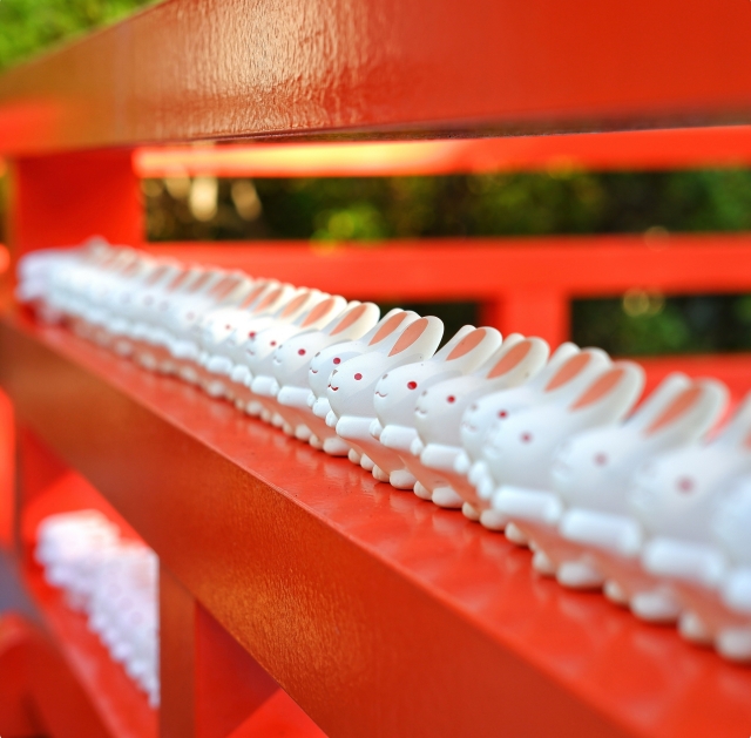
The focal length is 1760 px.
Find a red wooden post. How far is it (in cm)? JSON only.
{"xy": [74, 200], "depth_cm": 149.1}
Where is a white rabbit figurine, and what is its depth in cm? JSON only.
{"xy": [615, 465], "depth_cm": 54.8}
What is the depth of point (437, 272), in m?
2.08
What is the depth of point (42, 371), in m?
1.23
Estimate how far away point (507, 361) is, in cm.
66.2
